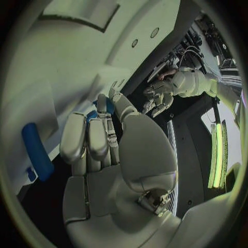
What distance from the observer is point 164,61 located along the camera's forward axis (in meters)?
0.975

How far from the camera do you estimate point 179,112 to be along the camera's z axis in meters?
2.214

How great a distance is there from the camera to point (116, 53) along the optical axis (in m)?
0.072

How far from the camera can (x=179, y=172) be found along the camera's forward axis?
1.121 meters

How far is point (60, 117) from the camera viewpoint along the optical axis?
0.251ft

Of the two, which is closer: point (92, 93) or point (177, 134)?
point (92, 93)

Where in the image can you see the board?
[46, 97]

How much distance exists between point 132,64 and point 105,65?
0.082m

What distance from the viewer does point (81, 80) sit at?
0.069 metres

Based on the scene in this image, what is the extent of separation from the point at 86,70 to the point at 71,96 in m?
0.034

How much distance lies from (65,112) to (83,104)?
0.133ft

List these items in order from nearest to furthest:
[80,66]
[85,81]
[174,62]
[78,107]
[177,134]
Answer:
[80,66] < [85,81] < [78,107] < [174,62] < [177,134]

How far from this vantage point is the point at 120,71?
0.127 metres

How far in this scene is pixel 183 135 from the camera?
1.619 metres

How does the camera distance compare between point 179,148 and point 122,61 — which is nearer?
point 122,61

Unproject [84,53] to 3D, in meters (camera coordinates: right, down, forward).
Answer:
(-0.035, -0.052, 0.046)

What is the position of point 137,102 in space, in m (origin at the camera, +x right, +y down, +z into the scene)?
(0.313, -0.352, 1.388)

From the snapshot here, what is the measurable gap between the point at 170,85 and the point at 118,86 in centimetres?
22.3
